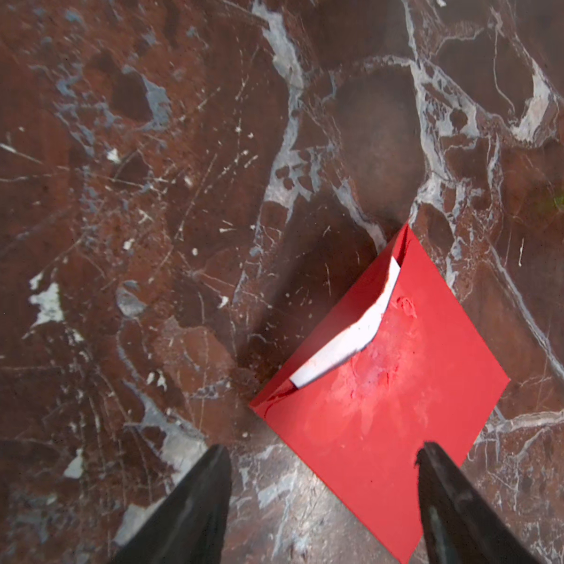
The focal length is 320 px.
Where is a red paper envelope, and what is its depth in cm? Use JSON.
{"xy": [359, 398], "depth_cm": 14.1}
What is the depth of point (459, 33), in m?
0.195
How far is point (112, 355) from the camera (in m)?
0.109
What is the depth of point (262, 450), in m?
0.128
